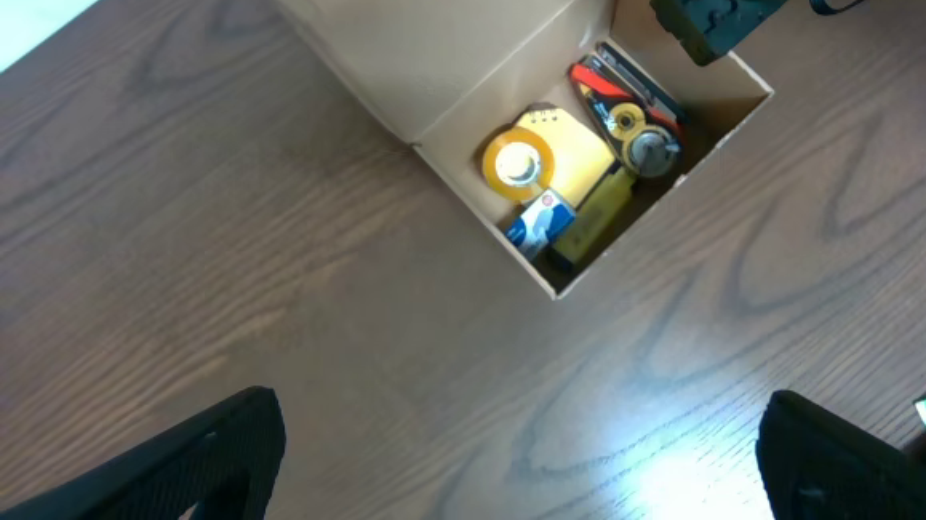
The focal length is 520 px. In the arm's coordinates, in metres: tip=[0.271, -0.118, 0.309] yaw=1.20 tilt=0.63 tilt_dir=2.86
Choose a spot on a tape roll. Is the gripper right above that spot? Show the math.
Tape roll: pixel (517, 154)
Where the gripper would land: (539, 344)
Gap right in the picture ≈ -0.018 m
Gap up in the picture ≈ 0.144 m
Picture right, in the arm's axes = (cos(yaw), sin(yaw)) = (cos(1.20), sin(1.20)) = (0.362, 0.932)
Picture up, in the arm's axes = (-sin(yaw), cos(yaw)) = (-0.932, 0.362)
Move = gap right × picture right + gap up × picture up = -0.018 × (0.362, 0.932) + 0.144 × (-0.932, 0.362) = (-0.141, 0.035) m
Goal = tip + move = (0.271, -0.118) + (-0.141, 0.035) = (0.130, -0.083) m
Length of the move = √((-0.141)² + 0.035²) = 0.145 m
Lined up (within 0.02 m)? 0.145 ≥ 0.02, so no
